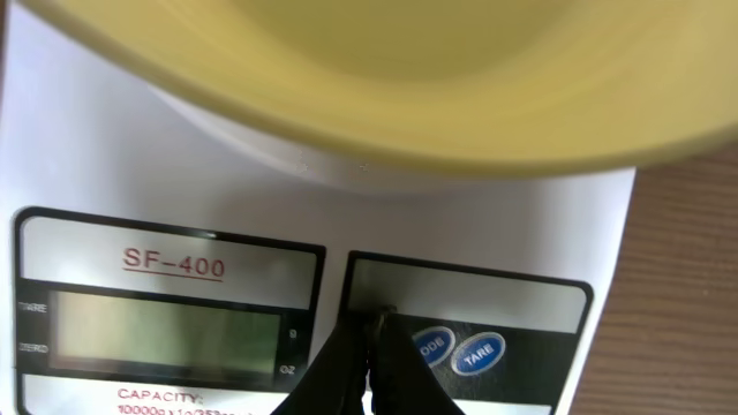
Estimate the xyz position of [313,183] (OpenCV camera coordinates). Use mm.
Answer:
(-13, -5, 86)

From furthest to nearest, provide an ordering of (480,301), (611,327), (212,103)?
(611,327), (480,301), (212,103)

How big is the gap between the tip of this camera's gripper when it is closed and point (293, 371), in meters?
0.021

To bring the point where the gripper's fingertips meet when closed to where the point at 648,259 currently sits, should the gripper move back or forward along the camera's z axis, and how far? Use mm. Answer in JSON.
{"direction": "forward", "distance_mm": 30}

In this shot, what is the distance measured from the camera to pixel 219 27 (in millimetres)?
76

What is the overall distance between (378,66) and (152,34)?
4.5 centimetres

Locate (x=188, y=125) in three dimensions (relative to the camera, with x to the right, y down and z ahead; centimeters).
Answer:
(-3.9, -1.8, 8.0)

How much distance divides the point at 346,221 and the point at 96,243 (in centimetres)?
5.7

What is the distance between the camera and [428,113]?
81 millimetres

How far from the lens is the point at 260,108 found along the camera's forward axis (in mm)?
75

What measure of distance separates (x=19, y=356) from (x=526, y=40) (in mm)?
138

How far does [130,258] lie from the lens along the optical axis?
0.280 feet

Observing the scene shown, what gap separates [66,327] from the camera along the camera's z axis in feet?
0.286

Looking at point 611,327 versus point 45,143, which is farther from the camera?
point 611,327

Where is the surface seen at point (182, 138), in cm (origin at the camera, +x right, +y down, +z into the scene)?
(-4.1, -1.5, 8.1)

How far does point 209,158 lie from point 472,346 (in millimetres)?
80

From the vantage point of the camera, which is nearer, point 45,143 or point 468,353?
point 45,143

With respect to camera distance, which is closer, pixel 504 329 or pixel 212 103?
pixel 212 103

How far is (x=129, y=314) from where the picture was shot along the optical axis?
0.289 feet

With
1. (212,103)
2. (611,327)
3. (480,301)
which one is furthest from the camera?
(611,327)

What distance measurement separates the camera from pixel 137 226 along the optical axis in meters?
0.084

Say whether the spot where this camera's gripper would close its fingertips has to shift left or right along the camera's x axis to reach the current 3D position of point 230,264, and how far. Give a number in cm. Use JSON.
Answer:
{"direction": "left", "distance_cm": 3.2}

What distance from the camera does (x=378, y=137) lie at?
0.079 metres

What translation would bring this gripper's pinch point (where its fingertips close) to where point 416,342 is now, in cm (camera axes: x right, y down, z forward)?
(1.3, 0.2, 0.2)

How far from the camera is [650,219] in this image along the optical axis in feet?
0.405

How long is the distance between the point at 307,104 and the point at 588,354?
0.122 m

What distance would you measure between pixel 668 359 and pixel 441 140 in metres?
0.123
